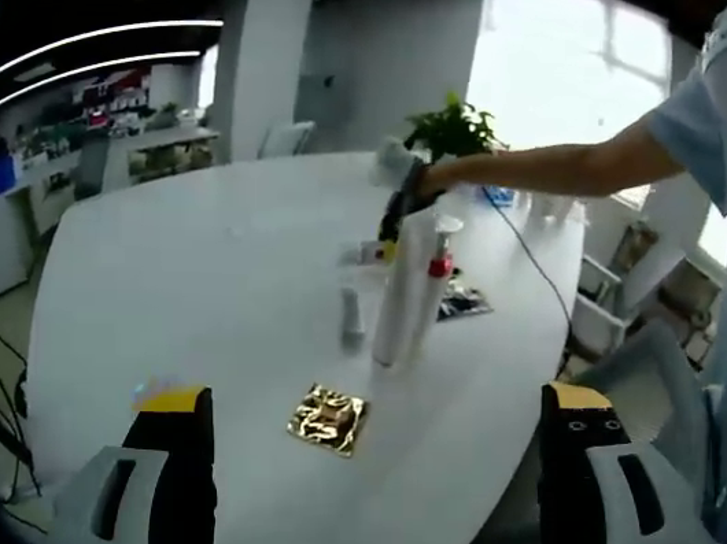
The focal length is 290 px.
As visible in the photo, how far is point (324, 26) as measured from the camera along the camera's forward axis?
2419 millimetres

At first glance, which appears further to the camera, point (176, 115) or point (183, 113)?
point (183, 113)

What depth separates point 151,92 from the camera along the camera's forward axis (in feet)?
11.374

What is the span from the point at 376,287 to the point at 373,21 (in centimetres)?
306.3

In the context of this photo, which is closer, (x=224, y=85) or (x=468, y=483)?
(x=468, y=483)

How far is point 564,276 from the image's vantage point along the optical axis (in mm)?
563

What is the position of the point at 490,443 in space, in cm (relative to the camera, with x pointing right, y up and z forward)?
(12.6, -17.2, 23.4)

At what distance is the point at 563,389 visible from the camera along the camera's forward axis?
8.6 centimetres

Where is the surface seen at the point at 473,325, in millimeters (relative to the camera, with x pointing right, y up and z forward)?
(157, -77, 390)

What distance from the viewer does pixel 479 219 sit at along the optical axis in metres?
0.778

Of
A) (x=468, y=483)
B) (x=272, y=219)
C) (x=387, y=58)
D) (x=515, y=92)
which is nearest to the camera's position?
(x=468, y=483)

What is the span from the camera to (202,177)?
82.9 cm

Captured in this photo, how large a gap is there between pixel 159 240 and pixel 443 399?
0.556m

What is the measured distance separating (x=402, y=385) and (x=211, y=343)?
221 mm

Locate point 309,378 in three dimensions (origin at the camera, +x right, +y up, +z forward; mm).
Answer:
(-56, -111, 285)

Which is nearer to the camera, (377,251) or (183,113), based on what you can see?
(377,251)

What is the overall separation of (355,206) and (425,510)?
0.665 m

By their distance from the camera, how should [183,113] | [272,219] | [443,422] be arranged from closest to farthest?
[443,422]
[272,219]
[183,113]

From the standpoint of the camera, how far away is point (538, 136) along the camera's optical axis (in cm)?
181.5

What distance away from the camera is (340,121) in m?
2.852

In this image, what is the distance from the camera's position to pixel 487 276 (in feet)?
1.680

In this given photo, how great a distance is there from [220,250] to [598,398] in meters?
0.529

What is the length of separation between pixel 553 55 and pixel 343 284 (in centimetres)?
247.8
